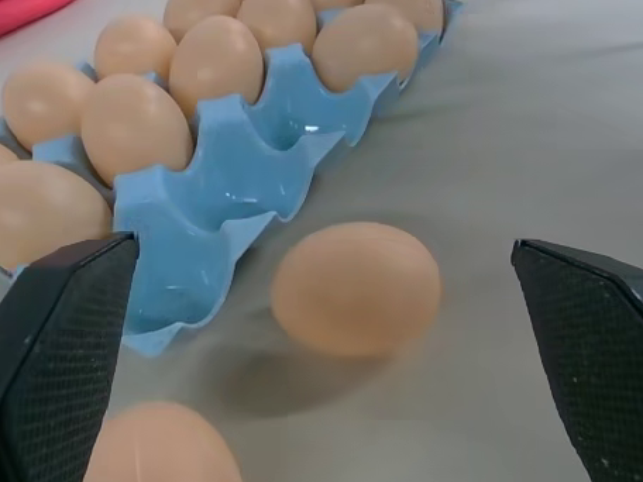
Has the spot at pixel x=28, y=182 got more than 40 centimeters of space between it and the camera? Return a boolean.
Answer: false
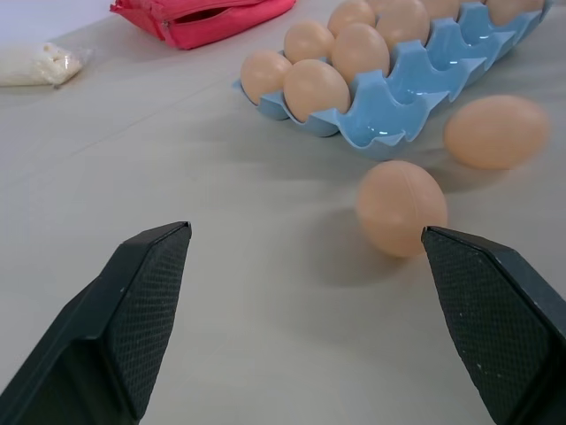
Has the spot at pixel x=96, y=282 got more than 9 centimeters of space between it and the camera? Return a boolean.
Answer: false
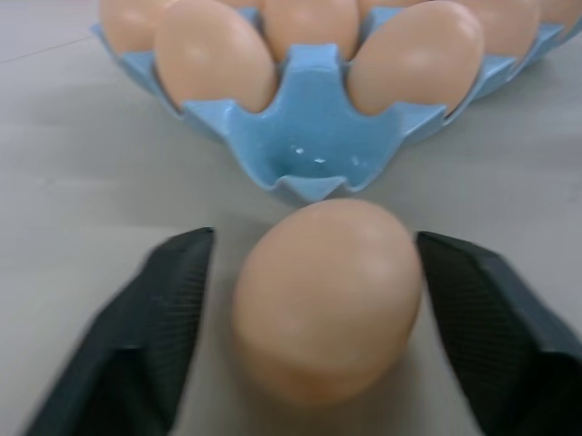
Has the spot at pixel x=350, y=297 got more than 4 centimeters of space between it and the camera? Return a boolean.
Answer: true
